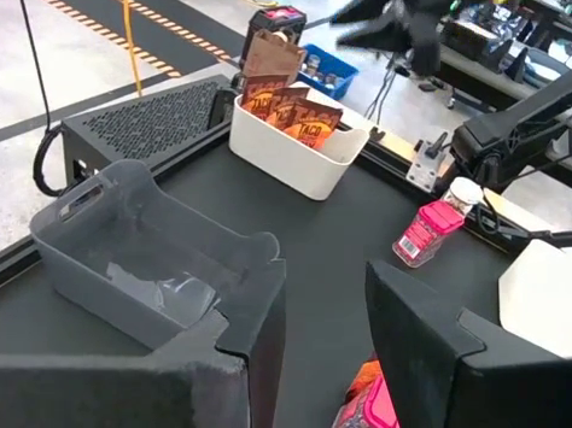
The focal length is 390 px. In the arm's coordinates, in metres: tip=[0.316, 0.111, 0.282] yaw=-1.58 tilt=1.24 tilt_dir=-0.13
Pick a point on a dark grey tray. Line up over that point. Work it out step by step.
Dark grey tray: pixel (143, 252)
Going straight down, the gripper lands: below the picture
Offset right in the picture ≈ -0.092 m
Offset up in the picture ≈ 0.237 m
Picture right, in the arm's axes = (cos(yaw), sin(yaw)) = (cos(-1.58), sin(-1.58)) = (-0.009, -1.000)
Picture up, in the arm's axes = (-sin(yaw), cos(yaw)) = (1.000, -0.009)
Move = offset right · picture right + offset up · picture up = -0.092 · (-0.009, -1.000) + 0.237 · (1.000, -0.009) = (0.238, 0.090) m
Target = tip + move = (0.316, 0.111) + (0.238, 0.090) = (0.554, 0.201) m
Distance to move = √(0.238² + 0.090²) = 0.254 m
Lined up before the move (within 0.02 m)? 0.254 ≥ 0.02, so no
